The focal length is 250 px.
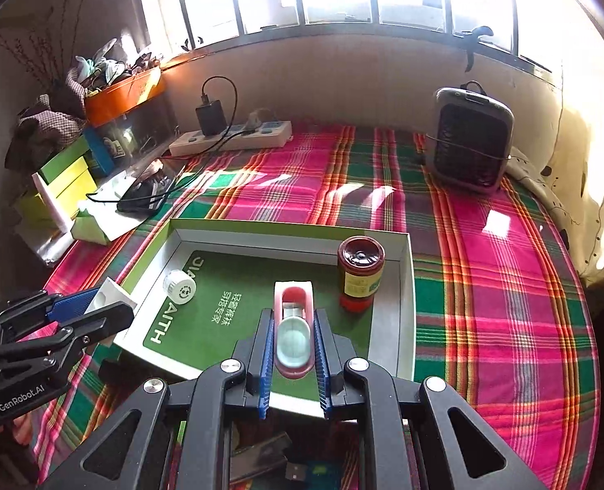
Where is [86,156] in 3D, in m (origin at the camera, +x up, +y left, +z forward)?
(0.219, 0.513, 0.416)

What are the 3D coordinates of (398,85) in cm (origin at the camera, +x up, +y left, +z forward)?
(30.2, -18.5, 38.4)

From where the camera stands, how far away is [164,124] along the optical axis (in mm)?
565

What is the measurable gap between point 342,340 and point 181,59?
2.299 feet

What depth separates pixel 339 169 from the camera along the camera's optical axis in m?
0.348

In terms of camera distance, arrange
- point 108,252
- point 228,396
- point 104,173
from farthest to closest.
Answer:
point 104,173 > point 108,252 > point 228,396

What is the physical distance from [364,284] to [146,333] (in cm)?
19.3

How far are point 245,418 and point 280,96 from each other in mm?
555

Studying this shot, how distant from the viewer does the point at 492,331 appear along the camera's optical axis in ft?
0.530

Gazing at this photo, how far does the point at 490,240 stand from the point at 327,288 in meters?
0.200

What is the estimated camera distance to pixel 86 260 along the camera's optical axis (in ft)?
0.910

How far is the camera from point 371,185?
0.314 meters

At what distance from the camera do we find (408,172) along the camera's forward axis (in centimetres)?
33.4

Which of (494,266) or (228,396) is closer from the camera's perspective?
(228,396)

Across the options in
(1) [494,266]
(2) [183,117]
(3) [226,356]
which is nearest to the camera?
(3) [226,356]

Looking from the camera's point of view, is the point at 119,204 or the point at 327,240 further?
the point at 119,204

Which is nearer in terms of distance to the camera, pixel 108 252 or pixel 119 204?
pixel 108 252

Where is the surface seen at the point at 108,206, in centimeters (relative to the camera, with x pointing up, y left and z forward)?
(6.0, 28.5, 29.3)

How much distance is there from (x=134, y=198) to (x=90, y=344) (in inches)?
11.32

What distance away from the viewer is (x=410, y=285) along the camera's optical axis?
6.75 inches

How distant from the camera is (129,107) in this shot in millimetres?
415

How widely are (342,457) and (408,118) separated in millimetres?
525

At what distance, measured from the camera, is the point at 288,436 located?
0.132m
